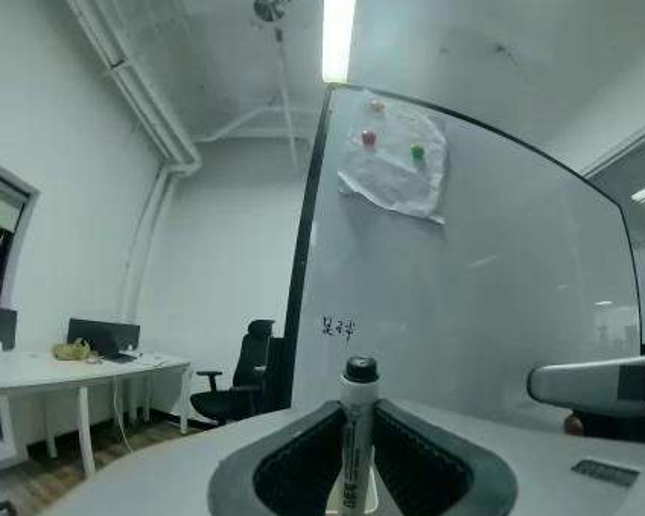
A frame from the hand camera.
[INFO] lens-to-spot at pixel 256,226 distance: 8 ft.
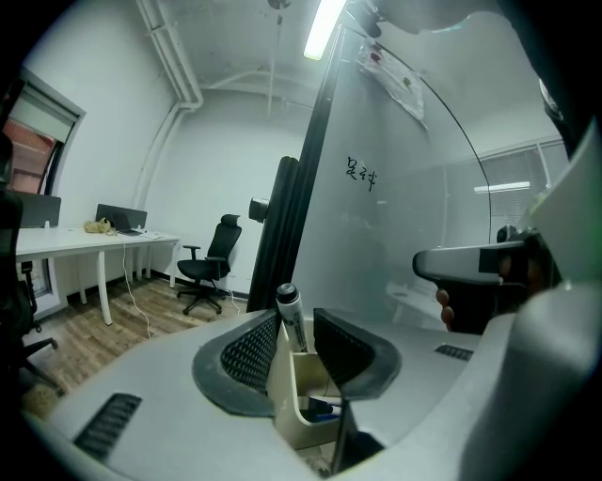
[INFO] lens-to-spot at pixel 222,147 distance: 6 ft.
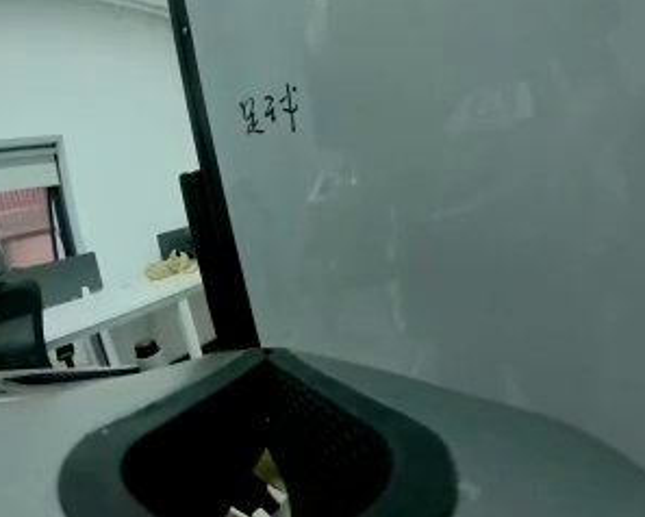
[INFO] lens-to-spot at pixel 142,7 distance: 6 ft.
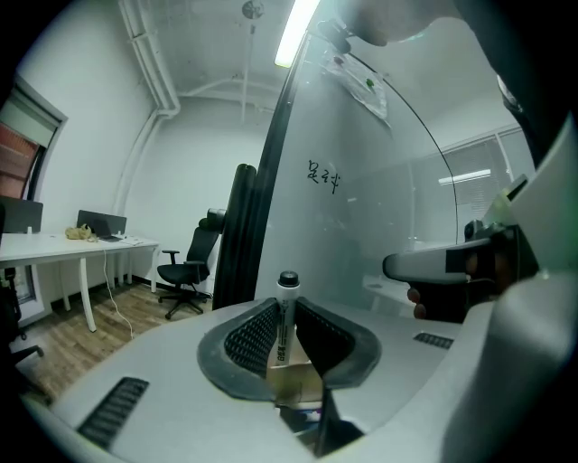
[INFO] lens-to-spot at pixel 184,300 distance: 5 ft.
